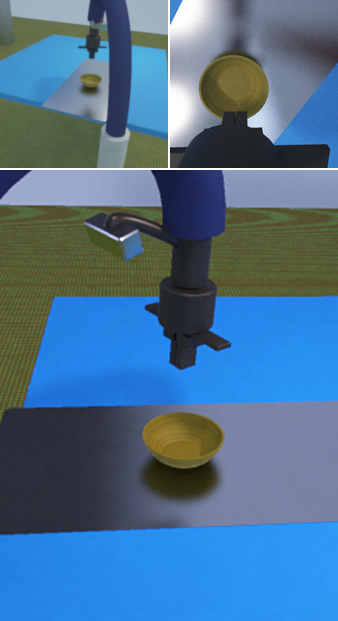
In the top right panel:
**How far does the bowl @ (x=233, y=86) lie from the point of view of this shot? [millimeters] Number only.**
292

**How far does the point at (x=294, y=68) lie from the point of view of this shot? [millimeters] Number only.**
295

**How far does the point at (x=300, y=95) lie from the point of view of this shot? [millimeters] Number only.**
310

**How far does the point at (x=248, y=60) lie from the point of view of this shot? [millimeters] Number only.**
251

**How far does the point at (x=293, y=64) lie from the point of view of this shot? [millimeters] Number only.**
293

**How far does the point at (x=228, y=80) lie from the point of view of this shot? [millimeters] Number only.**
288

